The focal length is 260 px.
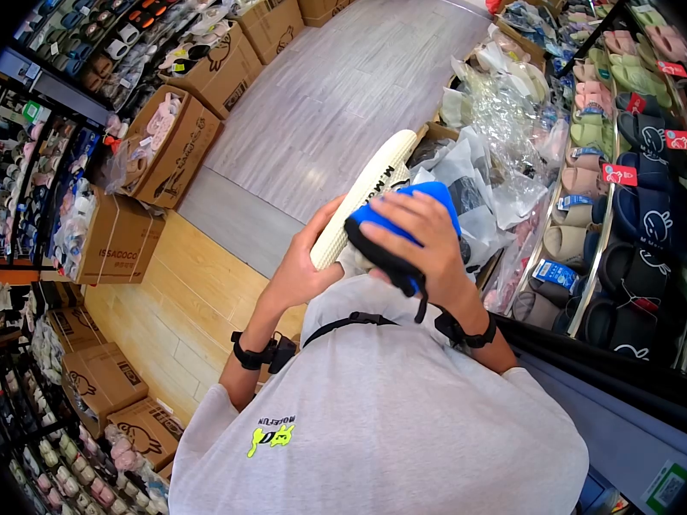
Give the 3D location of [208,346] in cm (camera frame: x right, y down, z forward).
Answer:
(-96.3, 63.0, 161.9)

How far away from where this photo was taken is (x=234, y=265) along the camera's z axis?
1613mm

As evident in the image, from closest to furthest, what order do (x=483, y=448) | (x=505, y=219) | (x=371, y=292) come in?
(x=483, y=448), (x=371, y=292), (x=505, y=219)

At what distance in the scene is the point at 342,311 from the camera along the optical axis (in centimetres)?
50.8

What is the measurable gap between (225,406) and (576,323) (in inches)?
23.70

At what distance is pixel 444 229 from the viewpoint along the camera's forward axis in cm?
28.0

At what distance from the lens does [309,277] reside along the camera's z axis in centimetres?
32.4

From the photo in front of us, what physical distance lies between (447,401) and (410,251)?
17.9 cm

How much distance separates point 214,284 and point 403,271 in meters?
1.670

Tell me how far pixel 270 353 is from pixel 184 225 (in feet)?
5.767

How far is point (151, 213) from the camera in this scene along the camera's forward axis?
5.180 ft

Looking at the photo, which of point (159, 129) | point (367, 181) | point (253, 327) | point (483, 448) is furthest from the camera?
point (159, 129)

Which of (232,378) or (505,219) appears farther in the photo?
(505,219)

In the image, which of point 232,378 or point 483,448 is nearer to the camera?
point 483,448

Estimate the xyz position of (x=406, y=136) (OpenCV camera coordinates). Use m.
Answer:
(0.077, -0.150, 0.295)

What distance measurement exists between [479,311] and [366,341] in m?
0.170

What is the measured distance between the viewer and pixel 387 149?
0.955 feet

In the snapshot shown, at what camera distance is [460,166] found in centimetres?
70.5

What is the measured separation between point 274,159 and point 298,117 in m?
0.361

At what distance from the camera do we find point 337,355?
1.114 feet

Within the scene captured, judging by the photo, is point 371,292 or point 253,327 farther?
point 371,292

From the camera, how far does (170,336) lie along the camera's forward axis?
5.489 feet

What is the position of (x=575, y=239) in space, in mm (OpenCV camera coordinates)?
(591, -47, 477)
